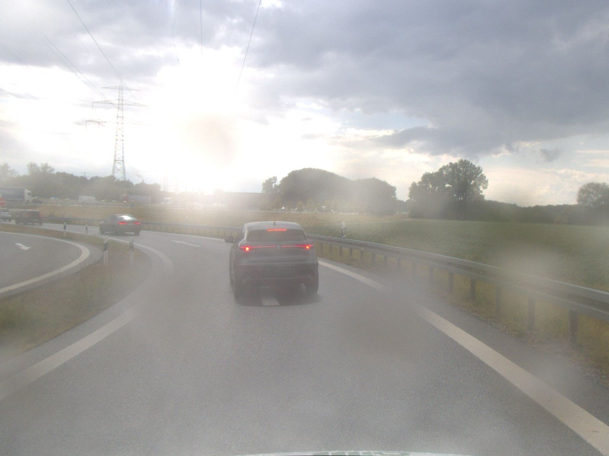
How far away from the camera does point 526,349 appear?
7.03 m

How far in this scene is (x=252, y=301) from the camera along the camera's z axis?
11.7 m

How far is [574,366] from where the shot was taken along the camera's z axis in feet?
20.8

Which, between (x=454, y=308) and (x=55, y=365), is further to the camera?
(x=454, y=308)

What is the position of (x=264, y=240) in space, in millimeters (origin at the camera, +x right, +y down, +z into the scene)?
(-766, 223, 11847)

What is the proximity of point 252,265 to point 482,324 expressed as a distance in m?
4.73

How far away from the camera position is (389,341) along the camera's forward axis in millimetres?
7834

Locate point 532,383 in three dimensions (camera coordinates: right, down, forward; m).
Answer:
(2.14, 1.39, 5.68)

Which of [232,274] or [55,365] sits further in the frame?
[232,274]

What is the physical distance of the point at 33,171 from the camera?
184 feet

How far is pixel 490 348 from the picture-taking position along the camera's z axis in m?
7.20

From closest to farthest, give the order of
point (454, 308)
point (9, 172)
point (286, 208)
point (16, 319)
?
point (16, 319)
point (454, 308)
point (286, 208)
point (9, 172)

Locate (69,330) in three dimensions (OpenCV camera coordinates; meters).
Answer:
(-3.62, 1.51, 9.63)

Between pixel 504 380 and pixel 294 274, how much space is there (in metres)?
6.16

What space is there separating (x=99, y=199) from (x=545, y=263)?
22.8 m

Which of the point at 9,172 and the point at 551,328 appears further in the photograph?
the point at 9,172

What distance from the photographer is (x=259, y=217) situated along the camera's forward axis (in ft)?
38.1

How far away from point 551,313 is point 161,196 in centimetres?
1402

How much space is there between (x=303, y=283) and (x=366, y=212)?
11212 mm

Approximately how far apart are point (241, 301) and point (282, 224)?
1608 mm

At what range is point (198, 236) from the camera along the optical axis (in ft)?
144

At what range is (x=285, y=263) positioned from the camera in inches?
466

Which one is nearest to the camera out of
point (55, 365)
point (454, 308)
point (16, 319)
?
point (55, 365)
